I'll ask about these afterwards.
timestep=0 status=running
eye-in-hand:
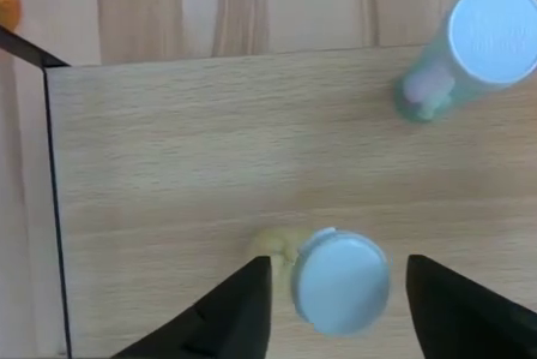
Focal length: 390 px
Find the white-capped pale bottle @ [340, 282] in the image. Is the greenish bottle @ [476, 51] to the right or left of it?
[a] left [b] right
b
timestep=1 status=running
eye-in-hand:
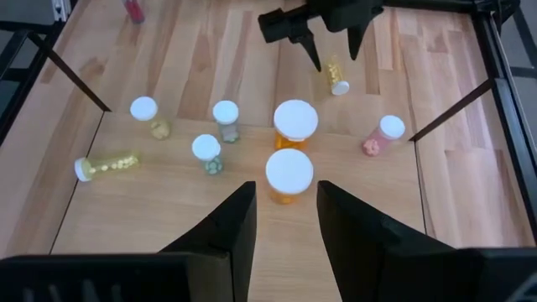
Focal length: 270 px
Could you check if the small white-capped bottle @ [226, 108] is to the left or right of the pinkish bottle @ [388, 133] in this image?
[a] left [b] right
a
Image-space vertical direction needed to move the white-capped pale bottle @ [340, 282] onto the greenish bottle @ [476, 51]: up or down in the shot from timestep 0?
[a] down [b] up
b
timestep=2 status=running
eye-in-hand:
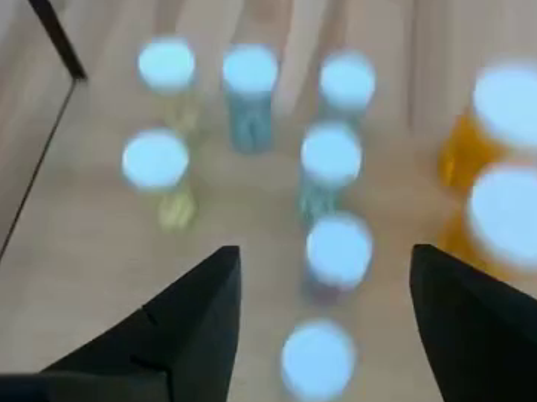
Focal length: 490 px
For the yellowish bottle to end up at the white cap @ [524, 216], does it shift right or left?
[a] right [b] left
a
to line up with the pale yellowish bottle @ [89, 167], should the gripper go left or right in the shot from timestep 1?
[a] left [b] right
a
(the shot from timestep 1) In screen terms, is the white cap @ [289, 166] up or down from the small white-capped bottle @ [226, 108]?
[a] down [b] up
a
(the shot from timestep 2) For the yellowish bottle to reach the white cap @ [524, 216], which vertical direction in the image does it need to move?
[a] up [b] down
b
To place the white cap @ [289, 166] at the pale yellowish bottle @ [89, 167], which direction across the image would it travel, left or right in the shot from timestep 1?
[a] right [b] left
b
